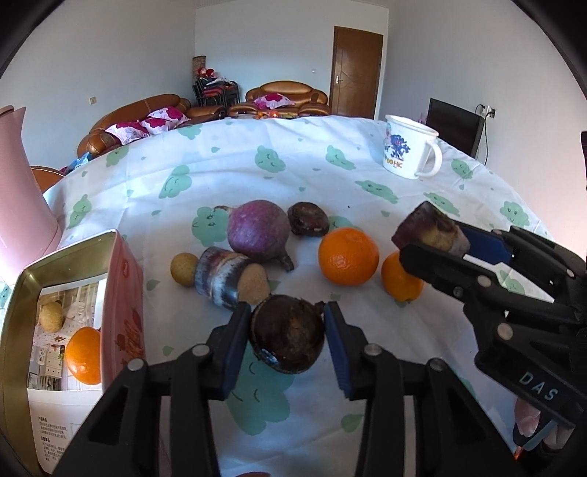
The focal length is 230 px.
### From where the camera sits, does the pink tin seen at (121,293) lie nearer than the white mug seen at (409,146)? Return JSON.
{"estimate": true}

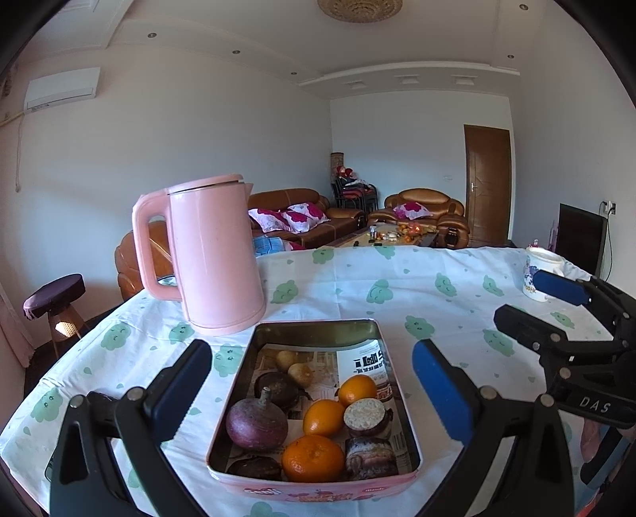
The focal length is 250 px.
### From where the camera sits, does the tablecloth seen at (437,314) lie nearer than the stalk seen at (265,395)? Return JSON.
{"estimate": false}

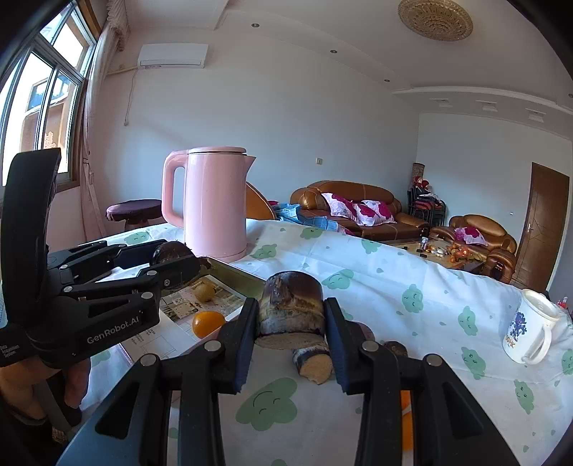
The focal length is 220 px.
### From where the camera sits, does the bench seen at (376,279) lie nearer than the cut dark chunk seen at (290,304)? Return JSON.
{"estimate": false}

